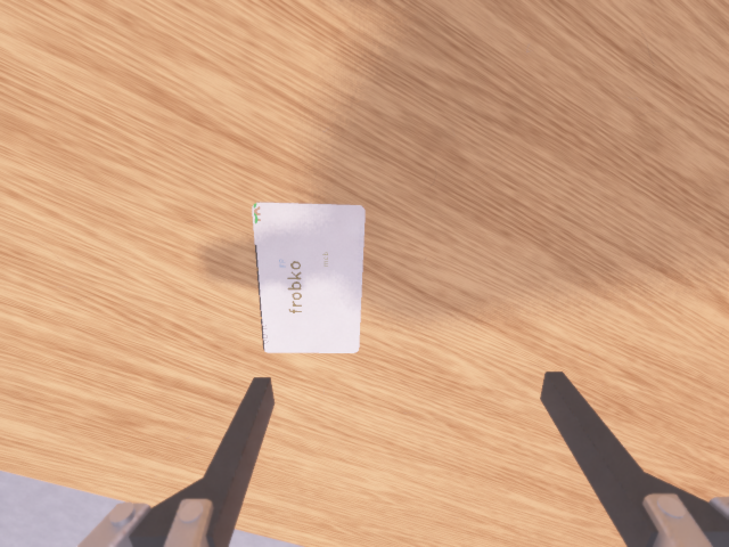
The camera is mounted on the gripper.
Work out which of the surface at (327, 499) and the card @ (309, 276) is closer to the camera.
(A) the surface at (327, 499)
(B) the card @ (309, 276)
(B)
Can you tell if the surface at (259, 276) is closer to the camera than the surface at (677, 480)?
(A) Yes
(B) No
(A)
What is the direct line distance between the surface at (652, 29) and the surface at (132, 115)?
(A) 0.46 m
(B) 0.94 m
(C) 0.11 m
(D) 0.22 m
(D)
